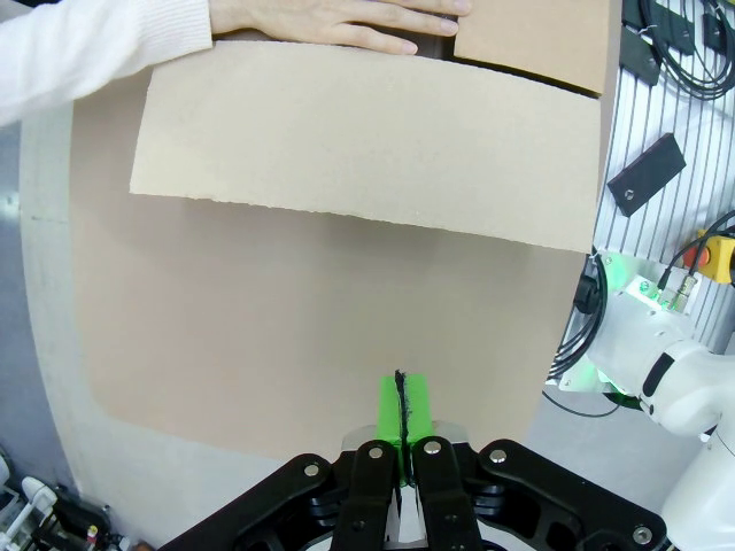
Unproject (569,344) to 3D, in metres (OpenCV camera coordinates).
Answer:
(0.305, 0.097, 0.564)

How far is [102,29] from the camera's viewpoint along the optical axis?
20.6cm

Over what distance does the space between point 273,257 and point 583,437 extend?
4.545ft

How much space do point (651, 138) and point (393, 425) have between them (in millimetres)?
632

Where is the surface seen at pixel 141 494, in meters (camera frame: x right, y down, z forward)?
(-1.142, 1.102, 1.723)

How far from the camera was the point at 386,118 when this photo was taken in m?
0.263

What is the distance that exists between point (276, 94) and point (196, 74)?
66 millimetres

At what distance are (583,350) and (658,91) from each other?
420 millimetres

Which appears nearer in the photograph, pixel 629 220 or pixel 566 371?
pixel 629 220

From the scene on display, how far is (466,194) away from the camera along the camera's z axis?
26.7cm

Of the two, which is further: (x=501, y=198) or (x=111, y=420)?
(x=111, y=420)

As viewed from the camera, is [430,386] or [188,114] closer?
[188,114]

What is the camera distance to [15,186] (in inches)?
50.45

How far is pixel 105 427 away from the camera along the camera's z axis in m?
1.599

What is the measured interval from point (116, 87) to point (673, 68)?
74.1 centimetres

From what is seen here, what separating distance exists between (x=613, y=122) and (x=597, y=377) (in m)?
0.406

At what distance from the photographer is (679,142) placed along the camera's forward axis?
50.0 cm

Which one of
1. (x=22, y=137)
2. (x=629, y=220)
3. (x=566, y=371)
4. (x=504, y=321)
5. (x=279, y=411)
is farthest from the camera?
(x=22, y=137)

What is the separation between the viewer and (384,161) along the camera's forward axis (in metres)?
0.266

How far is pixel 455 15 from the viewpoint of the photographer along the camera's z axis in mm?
259

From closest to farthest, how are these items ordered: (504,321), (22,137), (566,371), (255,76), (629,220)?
(255,76), (504,321), (629,220), (566,371), (22,137)

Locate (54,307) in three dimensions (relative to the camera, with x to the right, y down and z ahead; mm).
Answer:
(-1327, 117, 1433)

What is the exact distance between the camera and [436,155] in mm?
265
